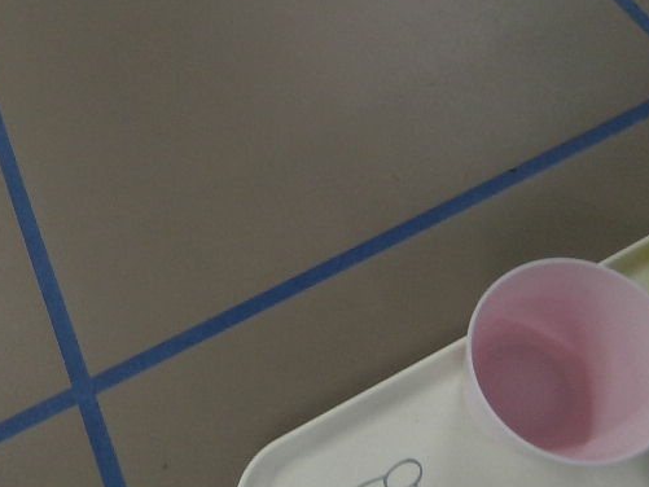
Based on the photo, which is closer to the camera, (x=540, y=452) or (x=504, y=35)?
(x=540, y=452)

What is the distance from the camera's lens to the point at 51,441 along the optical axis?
30.6cm

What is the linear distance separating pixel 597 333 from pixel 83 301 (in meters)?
0.263

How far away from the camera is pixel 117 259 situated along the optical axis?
34.4 centimetres

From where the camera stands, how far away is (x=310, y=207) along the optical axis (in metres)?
0.348

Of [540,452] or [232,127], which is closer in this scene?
[540,452]

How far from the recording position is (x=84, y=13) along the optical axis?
16.63 inches

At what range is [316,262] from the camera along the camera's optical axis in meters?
0.334

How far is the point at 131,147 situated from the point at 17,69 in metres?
0.112

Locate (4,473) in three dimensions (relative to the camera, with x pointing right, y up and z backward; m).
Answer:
(-0.160, -0.115, -0.301)

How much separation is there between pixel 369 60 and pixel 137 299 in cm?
20.7

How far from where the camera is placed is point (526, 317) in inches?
11.22

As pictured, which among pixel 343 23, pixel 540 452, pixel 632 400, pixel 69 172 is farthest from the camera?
pixel 343 23

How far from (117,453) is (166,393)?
3.7 cm

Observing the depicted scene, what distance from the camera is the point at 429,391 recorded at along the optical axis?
299mm

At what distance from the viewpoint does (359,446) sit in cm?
29.2

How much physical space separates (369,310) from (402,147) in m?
0.103

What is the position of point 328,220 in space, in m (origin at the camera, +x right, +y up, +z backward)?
(0.002, 0.013, -0.344)

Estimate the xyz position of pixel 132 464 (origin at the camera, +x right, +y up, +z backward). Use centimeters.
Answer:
(-9.5, -10.9, -29.9)

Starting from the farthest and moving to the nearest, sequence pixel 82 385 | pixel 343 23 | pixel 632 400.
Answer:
pixel 343 23
pixel 82 385
pixel 632 400

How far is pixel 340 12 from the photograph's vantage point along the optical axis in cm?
40.5

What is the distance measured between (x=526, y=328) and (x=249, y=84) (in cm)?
22.5

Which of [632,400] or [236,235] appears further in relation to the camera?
[236,235]
